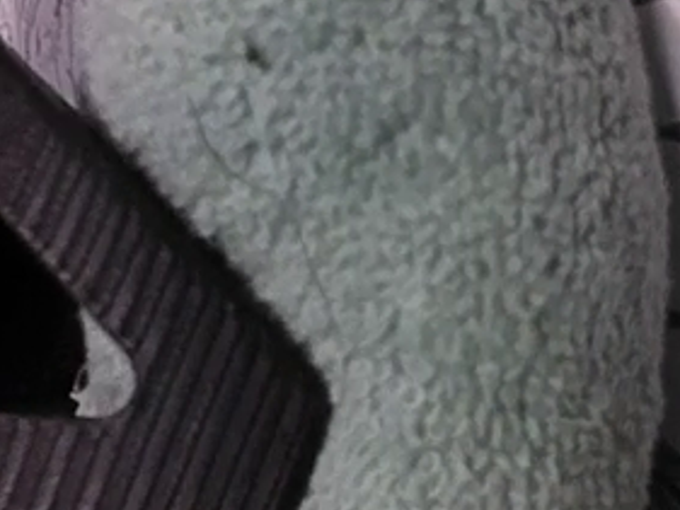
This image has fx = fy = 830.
[request] What's the spatial distance between the towel at (x=419, y=308) and the spot at (x=59, y=134)? Answer in a sentence.
[reply] The 3D distance between the towel at (x=419, y=308) and the spot at (x=59, y=134) comes to 0.032 m.
[request] Depth to the towel at (x=419, y=308), please. Answer in a sentence.
[reply] The range from the camera to the towel at (x=419, y=308) is 0.057 m.
[request] Quick check: how far is the spot at (x=42, y=496) from the spot at (x=618, y=163)? Answer in a sentence.
[reply] The direct distance between the spot at (x=42, y=496) and the spot at (x=618, y=163) works out to 0.052 m.
[request] How far into the scene is the spot at (x=42, y=496), counting from the camera? Answer in a sentence.
[reply] In this image, the depth of the spot at (x=42, y=496) is roughly 0.060 m.
[request] Give me the range from the camera to the spot at (x=533, y=105). Answer in a sentence.
[reply] The camera sees the spot at (x=533, y=105) at a depth of 0.059 m.
[request] At what distance from the camera does the spot at (x=601, y=8) appear? Answer in a sentence.
[reply] Measured from the camera, the spot at (x=601, y=8) is 0.062 m away.
[request] Give the depth of the spot at (x=235, y=95) relative to the camera. Answer in a sentence.
[reply] The distance between the lens and the spot at (x=235, y=95) is 0.058 m.
